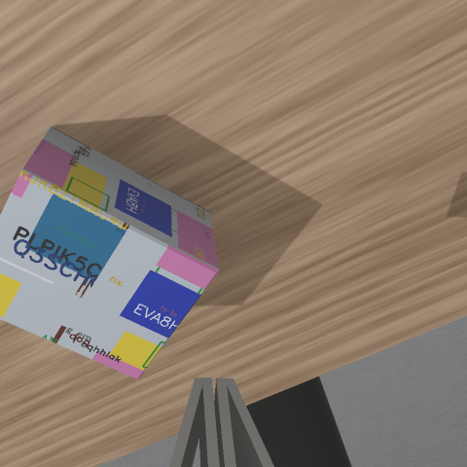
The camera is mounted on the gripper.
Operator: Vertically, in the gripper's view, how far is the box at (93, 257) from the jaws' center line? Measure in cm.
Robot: 0.2 centimetres up
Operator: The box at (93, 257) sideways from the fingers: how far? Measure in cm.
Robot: 3.3 centimetres to the left
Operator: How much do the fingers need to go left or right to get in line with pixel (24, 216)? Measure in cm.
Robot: 5.2 centimetres to the left
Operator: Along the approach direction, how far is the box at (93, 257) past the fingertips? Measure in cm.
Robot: 5.4 centimetres
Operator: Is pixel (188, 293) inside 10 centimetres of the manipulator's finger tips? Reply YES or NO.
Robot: YES
